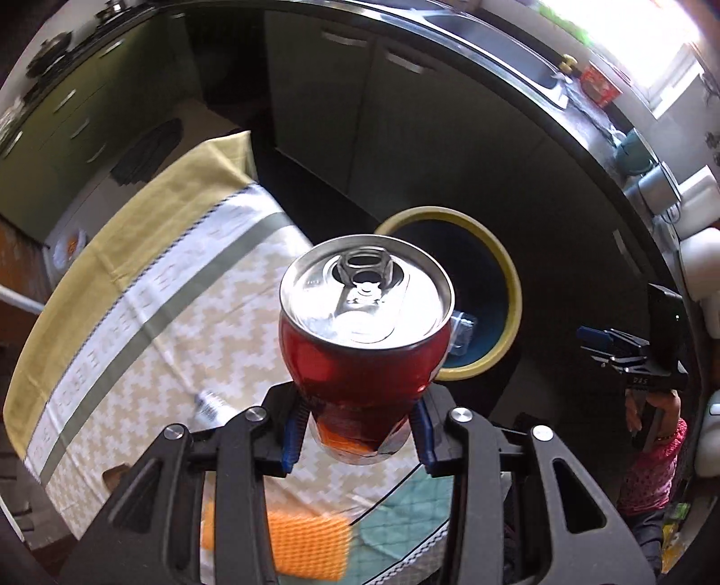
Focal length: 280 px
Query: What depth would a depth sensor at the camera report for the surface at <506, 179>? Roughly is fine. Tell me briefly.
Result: Roughly 51 cm from the viewpoint.
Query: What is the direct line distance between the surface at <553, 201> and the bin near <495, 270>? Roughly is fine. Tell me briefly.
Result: Roughly 28 cm in a straight line.
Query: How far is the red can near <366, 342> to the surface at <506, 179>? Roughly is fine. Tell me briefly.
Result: roughly 61 cm
